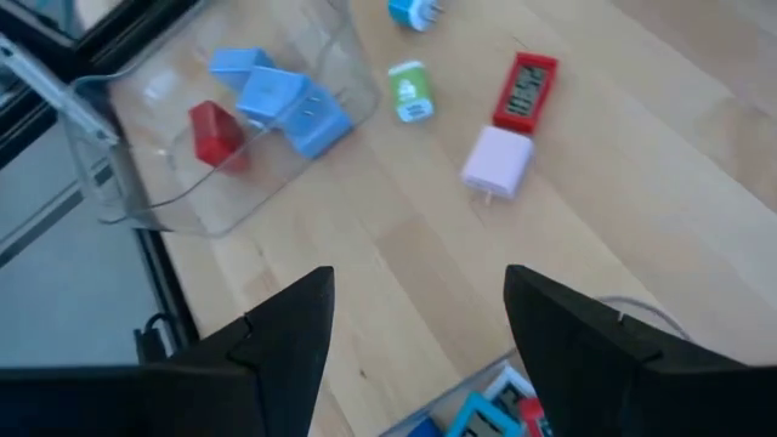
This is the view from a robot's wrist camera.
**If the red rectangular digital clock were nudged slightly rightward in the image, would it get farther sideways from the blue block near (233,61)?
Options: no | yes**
yes

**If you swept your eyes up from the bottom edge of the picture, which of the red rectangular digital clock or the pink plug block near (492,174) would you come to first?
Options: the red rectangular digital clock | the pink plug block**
the pink plug block

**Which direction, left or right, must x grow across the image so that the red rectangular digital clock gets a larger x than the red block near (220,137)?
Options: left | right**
right

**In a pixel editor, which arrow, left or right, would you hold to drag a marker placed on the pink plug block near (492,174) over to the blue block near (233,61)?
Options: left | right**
left

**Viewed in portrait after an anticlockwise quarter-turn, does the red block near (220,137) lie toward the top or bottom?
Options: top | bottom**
bottom

